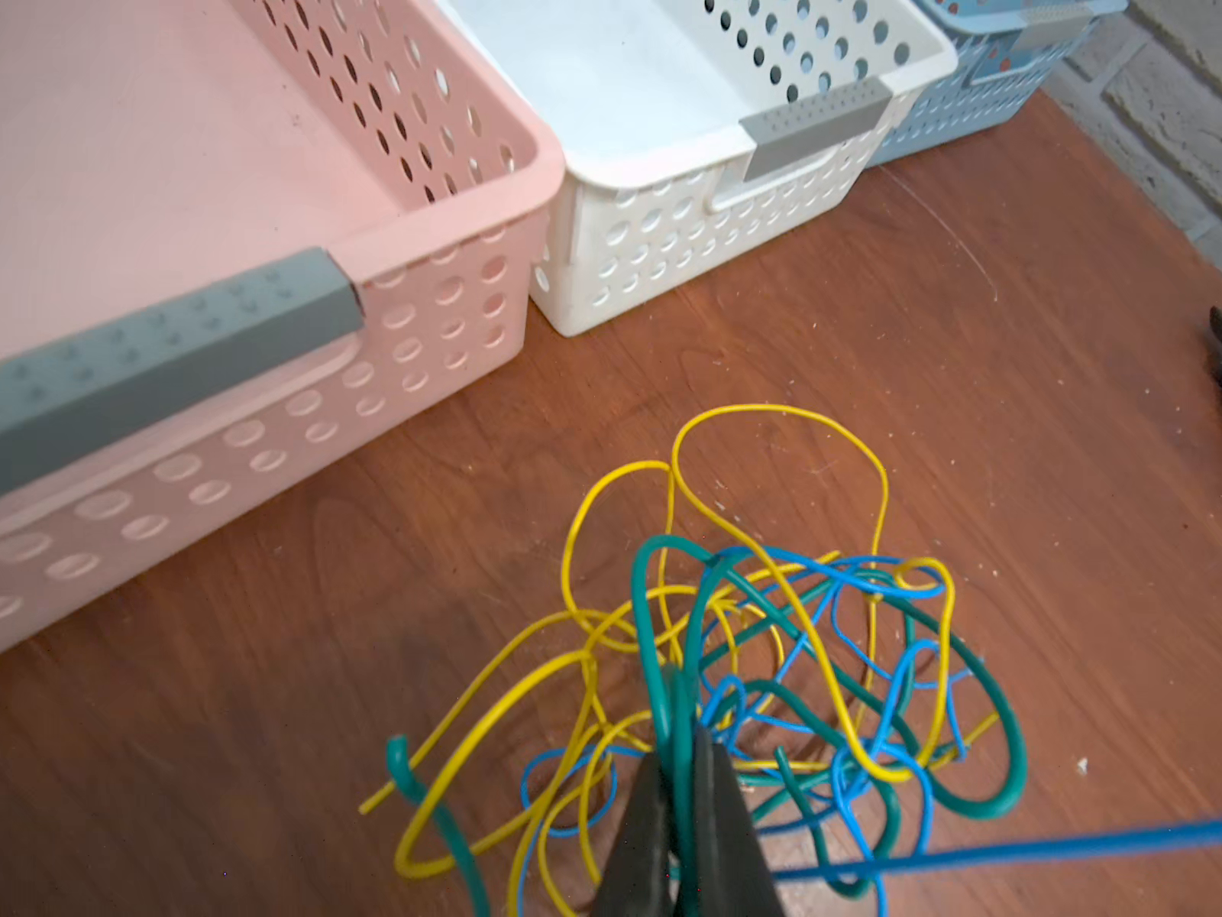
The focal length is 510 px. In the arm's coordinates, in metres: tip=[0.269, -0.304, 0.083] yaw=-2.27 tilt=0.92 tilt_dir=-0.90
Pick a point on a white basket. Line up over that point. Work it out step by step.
White basket: pixel (719, 150)
Where the gripper would land: (627, 745)
Gap right in the picture ≈ 0.009 m
Gap up in the picture ≈ 0.153 m
Picture right, in the arm's axes = (cos(yaw), sin(yaw)) = (cos(-2.27), sin(-2.27)) = (-0.644, -0.765)
Picture up, in the arm's axes = (-sin(yaw), cos(yaw)) = (0.765, -0.644)
Move = gap right · picture right + gap up · picture up = 0.009 · (-0.644, -0.765) + 0.153 · (0.765, -0.644) = (0.111, -0.105) m
New position = tip + move = (0.269, -0.304) + (0.111, -0.105) = (0.380, -0.409) m
Length of the move = √(0.111² + (-0.105)²) = 0.153 m
Lined up already (within 0.02 m)? 0.153 ≥ 0.02, so no
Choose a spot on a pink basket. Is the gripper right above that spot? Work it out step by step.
Pink basket: pixel (185, 147)
Where the gripper would land: (627, 745)
Gap right in the picture ≈ -0.176 m
Gap up in the picture ≈ 0.191 m
Picture right, in the arm's axes = (cos(yaw), sin(yaw)) = (cos(-2.27), sin(-2.27)) = (-0.644, -0.765)
Picture up, in the arm's axes = (-sin(yaw), cos(yaw)) = (0.765, -0.644)
Move = gap right · picture right + gap up · picture up = -0.176 · (-0.644, -0.765) + 0.191 · (0.765, -0.644) = (0.259, 0.012) m
New position = tip + move = (0.269, -0.304) + (0.259, 0.012) = (0.528, -0.292) m
Length of the move = √(0.259² + 0.012²) = 0.259 m
Lined up (within 0.02 m)? 0.259 ≥ 0.02, so no
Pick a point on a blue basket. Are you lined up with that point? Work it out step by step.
Blue basket: pixel (1014, 36)
Where the gripper would land: (627, 745)
Gap right in the picture ≈ 0.180 m
Gap up in the picture ≈ 0.312 m
Picture right, in the arm's axes = (cos(yaw), sin(yaw)) = (cos(-2.27), sin(-2.27)) = (-0.644, -0.765)
Picture up, in the arm's axes = (-sin(yaw), cos(yaw)) = (0.765, -0.644)
Move = gap right · picture right + gap up · picture up = 0.180 · (-0.644, -0.765) + 0.312 · (0.765, -0.644) = (0.123, -0.339) m
New position = tip + move = (0.269, -0.304) + (0.123, -0.339) = (0.392, -0.643) m
Length of the move = √(0.123² + (-0.339)²) = 0.361 m
Lined up (within 0.02 m)? 0.361 ≥ 0.02, so no
